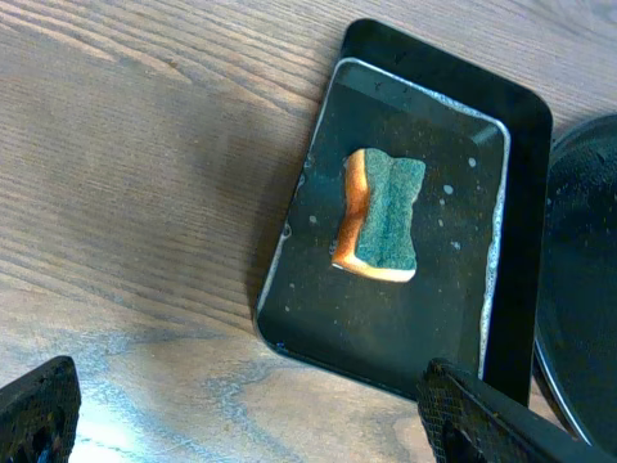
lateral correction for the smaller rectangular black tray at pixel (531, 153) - Right
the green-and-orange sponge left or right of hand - Right
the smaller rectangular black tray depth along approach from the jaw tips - 10.4 inches
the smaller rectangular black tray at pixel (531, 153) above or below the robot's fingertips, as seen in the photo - Above
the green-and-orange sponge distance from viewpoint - 11.5 inches
